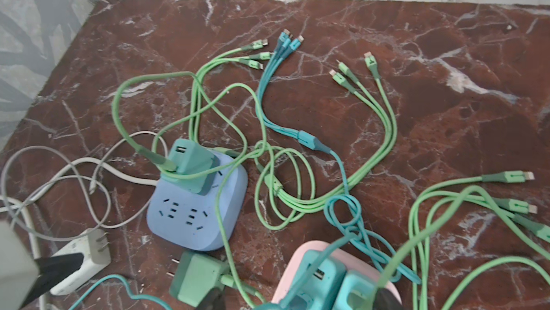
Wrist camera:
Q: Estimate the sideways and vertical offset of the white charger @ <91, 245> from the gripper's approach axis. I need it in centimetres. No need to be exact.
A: 24 centimetres to the left / 15 centimetres down
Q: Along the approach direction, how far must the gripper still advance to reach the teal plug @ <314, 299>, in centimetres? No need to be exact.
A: Roughly 6 centimetres
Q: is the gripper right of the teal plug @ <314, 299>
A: No
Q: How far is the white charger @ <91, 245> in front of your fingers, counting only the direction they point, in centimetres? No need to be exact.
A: Roughly 17 centimetres
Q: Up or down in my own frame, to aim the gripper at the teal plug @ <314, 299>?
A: Down
